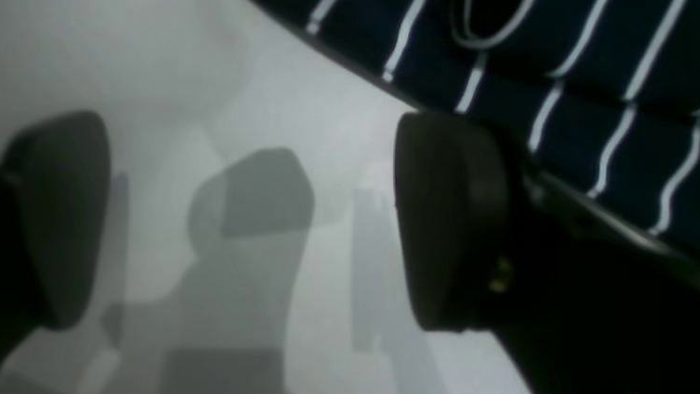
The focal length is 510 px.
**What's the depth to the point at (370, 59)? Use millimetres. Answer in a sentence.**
Measured from the camera, the point at (370, 59) is 148mm away.

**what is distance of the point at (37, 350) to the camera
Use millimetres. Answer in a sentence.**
From where the picture was taken, the point at (37, 350) is about 125mm away.

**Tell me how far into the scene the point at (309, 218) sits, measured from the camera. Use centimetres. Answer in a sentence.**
The point at (309, 218) lies at roughly 14.9cm from the camera.

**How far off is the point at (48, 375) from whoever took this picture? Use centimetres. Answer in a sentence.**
Looking through the camera, the point at (48, 375) is about 12.7cm away.

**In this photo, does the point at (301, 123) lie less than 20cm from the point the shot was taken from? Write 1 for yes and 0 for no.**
1

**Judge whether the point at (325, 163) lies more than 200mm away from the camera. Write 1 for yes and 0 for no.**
0

